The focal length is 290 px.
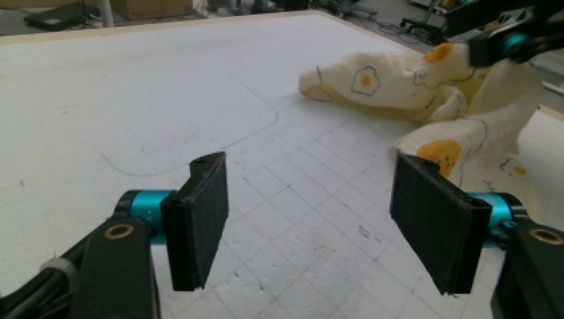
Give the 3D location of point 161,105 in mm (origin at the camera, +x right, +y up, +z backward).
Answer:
(-99, 44, -239)

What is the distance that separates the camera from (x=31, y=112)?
205mm

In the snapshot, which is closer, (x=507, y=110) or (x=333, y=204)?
(x=333, y=204)

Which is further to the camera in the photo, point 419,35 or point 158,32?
point 419,35

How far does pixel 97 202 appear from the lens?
0.160 metres

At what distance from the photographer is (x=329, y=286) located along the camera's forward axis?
0.148 m

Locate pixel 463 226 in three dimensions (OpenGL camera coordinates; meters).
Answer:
(0.043, -0.016, -0.067)

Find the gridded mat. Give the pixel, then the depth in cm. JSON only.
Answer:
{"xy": [165, 85], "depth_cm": 26.4}

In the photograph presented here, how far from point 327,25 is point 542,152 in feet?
1.200

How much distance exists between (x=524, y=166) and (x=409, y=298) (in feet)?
0.692

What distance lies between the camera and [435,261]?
0.076 metres

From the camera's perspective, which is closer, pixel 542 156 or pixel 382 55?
pixel 382 55

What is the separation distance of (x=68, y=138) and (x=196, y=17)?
7.642 feet

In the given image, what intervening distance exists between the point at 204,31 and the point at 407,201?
37.1 cm

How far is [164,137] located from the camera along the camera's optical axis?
210mm

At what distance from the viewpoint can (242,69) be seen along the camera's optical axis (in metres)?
0.317

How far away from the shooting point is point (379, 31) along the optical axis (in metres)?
2.921

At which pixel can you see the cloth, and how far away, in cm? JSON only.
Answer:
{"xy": [426, 93], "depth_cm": 26.3}

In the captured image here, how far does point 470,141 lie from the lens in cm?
22.5
